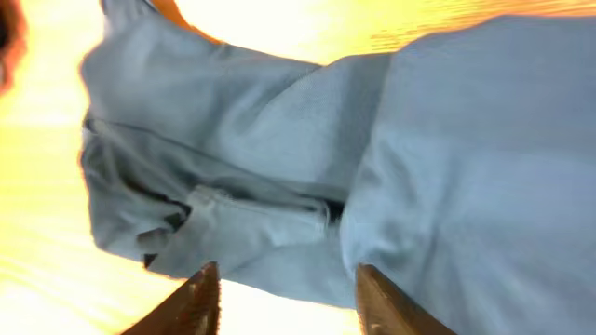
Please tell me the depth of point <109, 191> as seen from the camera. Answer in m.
0.282
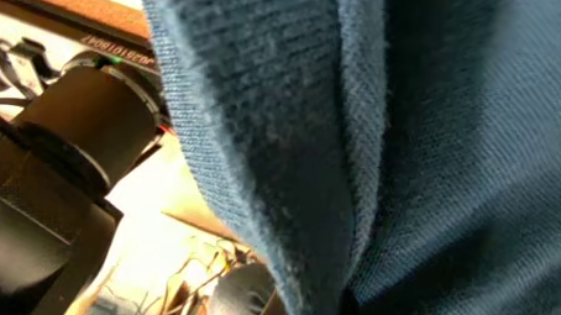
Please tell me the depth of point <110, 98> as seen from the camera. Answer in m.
0.224
